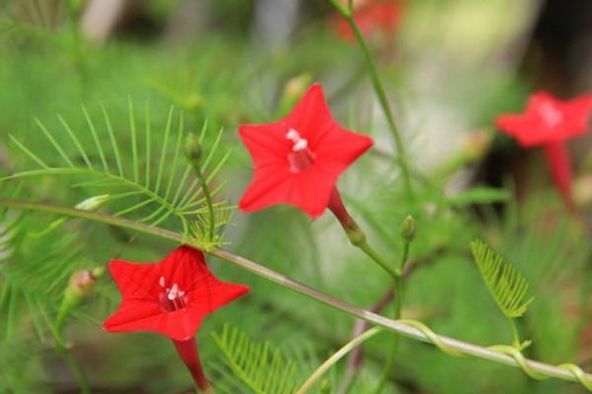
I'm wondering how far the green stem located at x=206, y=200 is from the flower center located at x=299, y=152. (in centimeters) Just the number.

1.6

